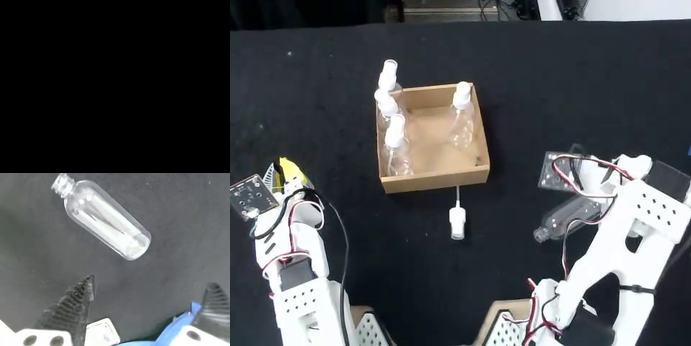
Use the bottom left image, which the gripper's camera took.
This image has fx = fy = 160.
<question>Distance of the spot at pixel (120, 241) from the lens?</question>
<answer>0.218 meters</answer>
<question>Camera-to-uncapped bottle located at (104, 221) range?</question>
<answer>0.200 meters</answer>
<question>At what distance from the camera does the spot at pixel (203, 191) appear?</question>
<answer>0.214 meters</answer>
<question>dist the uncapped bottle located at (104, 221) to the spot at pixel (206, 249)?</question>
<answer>0.181 meters</answer>
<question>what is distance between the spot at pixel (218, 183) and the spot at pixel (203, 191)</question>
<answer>0.023 meters</answer>
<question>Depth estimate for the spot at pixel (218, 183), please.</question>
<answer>0.213 meters</answer>
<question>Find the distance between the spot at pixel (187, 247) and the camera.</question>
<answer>0.258 meters</answer>
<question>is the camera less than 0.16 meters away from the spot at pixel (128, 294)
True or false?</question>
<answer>false</answer>
